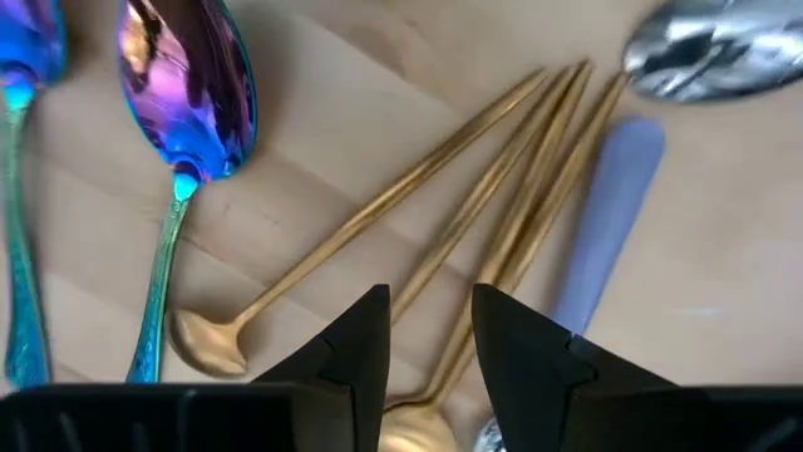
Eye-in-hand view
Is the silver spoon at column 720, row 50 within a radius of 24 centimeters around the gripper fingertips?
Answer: yes
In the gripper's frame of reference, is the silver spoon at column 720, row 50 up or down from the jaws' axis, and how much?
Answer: 6.2 centimeters up
